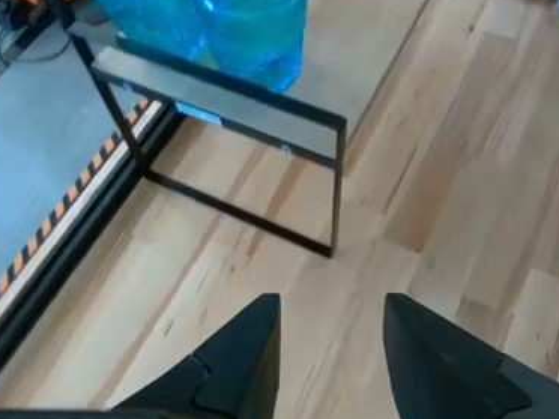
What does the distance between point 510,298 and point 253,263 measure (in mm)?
221

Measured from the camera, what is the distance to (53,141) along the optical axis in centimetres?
162.4

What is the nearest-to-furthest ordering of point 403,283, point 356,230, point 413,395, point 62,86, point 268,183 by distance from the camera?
point 413,395 → point 403,283 → point 356,230 → point 268,183 → point 62,86

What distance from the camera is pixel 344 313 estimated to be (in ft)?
1.326

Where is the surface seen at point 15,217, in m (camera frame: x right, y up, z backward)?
(-0.798, -0.024, -1.492)

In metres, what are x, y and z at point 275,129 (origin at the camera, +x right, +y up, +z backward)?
(-0.002, 0.050, -0.308)

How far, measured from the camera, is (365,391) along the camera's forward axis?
373mm

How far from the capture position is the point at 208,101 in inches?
12.62

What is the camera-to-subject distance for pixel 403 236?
1.421 feet

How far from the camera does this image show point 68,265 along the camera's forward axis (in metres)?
0.440

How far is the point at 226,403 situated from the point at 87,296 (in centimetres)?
40.9

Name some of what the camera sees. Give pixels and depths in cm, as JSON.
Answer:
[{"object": "blue vases", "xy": [217, 11], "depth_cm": 27.8}]

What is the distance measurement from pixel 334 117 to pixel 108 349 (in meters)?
0.275

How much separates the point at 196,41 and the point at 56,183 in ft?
4.510

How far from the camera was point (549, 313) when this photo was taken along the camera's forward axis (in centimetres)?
38.9

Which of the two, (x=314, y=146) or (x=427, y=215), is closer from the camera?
(x=314, y=146)

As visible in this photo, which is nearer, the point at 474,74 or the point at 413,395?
the point at 413,395

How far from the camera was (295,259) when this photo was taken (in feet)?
1.416
